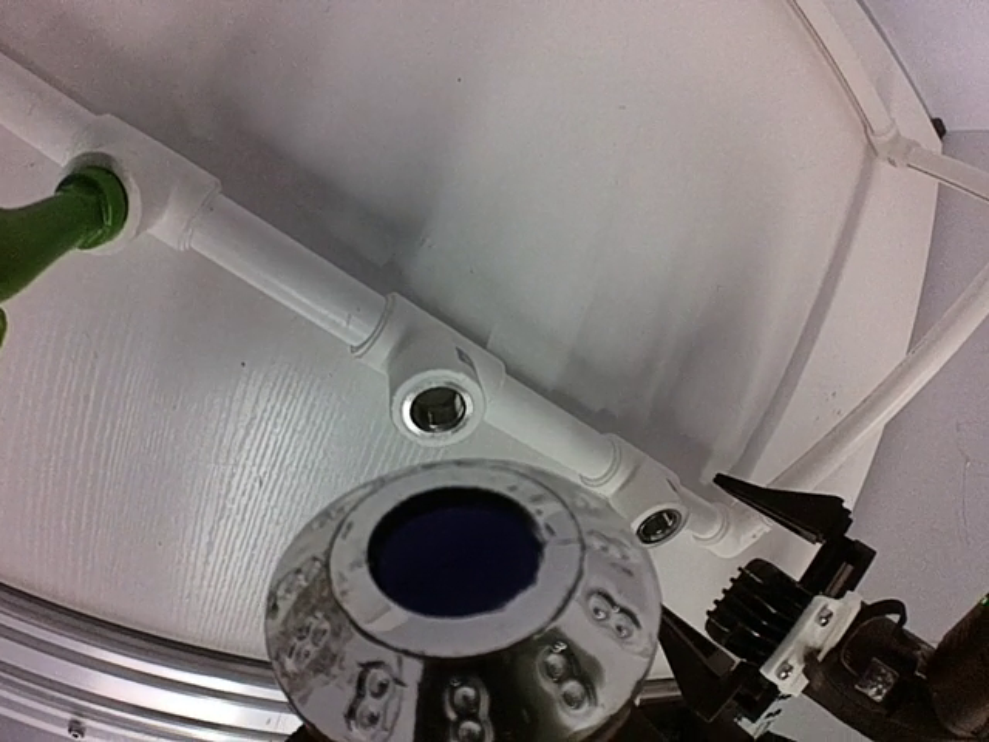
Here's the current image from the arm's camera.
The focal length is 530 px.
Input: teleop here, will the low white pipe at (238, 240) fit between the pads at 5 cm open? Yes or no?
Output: Yes.
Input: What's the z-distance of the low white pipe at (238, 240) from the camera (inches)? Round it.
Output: It's roughly 7 in from the lens.
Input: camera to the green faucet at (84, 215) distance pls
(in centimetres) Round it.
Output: Its depth is about 12 cm.
